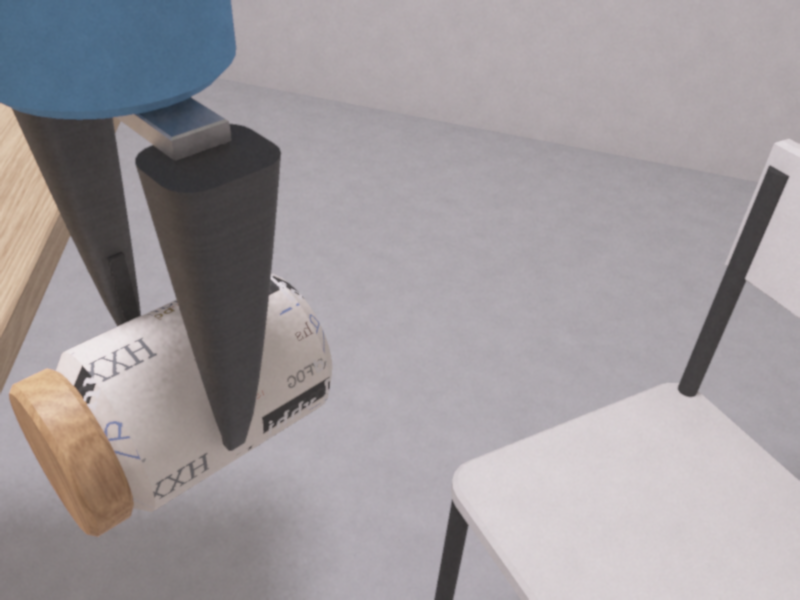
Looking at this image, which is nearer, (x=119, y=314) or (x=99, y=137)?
(x=99, y=137)

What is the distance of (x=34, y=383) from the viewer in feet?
0.781

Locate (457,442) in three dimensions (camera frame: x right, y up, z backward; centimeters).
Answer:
(12.1, -29.9, -160.6)

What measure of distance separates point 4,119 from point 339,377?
45.25 inches

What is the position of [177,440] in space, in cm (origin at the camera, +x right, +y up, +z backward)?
(-7.0, -4.4, -24.1)

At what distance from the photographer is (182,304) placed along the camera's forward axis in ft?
0.650

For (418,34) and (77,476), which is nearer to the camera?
(77,476)

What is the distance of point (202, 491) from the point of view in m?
1.467

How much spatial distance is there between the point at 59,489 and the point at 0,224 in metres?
0.340

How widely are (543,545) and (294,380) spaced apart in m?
0.703

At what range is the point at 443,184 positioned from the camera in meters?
2.450

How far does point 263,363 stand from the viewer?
0.849ft

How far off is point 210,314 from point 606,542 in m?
0.812

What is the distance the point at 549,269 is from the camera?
2.121 meters

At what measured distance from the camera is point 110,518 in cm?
23.9

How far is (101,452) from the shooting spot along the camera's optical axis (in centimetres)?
23.0

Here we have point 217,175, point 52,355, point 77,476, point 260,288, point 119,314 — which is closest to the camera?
point 217,175
